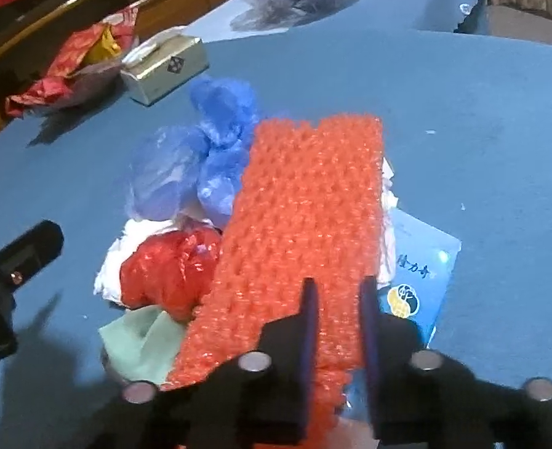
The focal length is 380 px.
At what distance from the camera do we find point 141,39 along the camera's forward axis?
3.748ft

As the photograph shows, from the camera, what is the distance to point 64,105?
0.554 metres

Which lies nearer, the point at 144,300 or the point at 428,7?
the point at 144,300

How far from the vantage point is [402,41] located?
39.8 centimetres

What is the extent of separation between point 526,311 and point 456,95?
224 mm

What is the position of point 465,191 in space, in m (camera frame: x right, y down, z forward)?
(0.131, -0.021, 0.239)

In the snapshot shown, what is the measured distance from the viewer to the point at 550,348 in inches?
5.97

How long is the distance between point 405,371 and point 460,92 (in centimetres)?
31.6

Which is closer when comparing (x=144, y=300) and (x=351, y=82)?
(x=144, y=300)

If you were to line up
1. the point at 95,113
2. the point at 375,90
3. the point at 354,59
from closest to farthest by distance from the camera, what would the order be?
the point at 375,90 → the point at 354,59 → the point at 95,113

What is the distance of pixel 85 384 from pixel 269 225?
195mm

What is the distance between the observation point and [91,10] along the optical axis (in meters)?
1.137

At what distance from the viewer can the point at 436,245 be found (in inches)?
7.63

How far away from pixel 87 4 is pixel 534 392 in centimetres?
154.6

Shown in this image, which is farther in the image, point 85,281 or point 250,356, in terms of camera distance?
point 85,281

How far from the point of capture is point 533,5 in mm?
1489

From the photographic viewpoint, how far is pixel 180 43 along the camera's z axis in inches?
19.97

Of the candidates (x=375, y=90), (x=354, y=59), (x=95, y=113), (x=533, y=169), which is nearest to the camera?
(x=533, y=169)

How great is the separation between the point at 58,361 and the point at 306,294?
0.248 meters

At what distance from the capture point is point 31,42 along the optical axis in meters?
1.197

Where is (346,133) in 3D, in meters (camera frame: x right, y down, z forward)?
(0.035, -0.045, 0.181)

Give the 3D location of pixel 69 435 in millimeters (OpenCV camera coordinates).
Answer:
(-150, 148, 205)

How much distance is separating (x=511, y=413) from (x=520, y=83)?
13.60 inches
